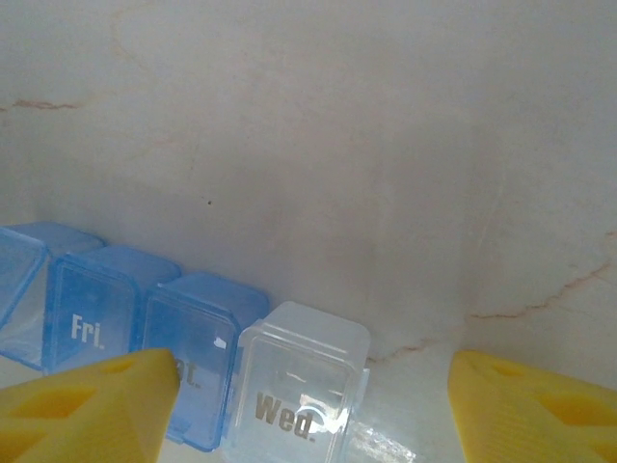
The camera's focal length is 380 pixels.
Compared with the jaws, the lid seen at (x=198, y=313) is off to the left.
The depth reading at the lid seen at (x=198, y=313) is 0.09 m.
